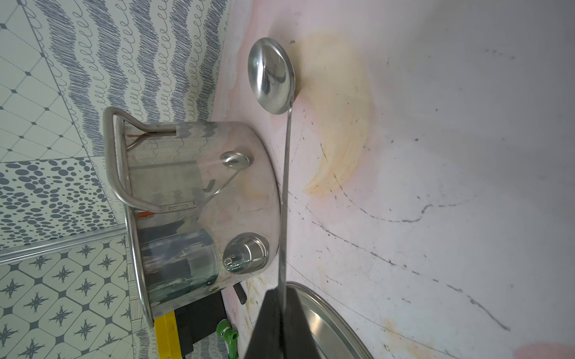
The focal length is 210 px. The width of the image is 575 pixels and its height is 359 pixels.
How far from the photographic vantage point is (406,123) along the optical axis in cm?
14.5

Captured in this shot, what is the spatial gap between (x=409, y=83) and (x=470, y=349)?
0.156m

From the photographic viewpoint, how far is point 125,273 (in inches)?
28.69

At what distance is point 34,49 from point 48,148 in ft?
0.708

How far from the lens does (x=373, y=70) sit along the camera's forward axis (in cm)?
15.8

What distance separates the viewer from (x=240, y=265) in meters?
0.273

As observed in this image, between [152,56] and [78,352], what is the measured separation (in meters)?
0.792

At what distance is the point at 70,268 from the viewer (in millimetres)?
675

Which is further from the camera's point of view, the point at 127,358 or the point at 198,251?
the point at 127,358

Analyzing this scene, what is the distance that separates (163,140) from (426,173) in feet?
0.834

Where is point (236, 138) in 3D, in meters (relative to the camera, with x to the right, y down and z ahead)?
(-0.071, -0.053, 0.288)

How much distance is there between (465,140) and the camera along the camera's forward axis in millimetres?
121

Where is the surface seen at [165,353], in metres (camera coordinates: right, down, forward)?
(-0.314, 0.415, 0.535)

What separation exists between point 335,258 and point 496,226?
0.130 m

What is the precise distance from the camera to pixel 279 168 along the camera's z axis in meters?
0.281

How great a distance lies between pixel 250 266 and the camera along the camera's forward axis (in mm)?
290

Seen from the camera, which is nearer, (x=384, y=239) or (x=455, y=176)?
(x=455, y=176)

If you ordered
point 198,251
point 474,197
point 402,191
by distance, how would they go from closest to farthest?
point 474,197 < point 402,191 < point 198,251

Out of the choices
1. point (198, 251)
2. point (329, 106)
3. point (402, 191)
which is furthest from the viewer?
point (198, 251)

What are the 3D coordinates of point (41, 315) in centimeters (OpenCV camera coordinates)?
(-72.1, 37.2, 59.6)

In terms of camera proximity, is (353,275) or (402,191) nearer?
(402,191)

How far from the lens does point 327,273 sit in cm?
23.1

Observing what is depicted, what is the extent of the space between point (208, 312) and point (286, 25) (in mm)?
678
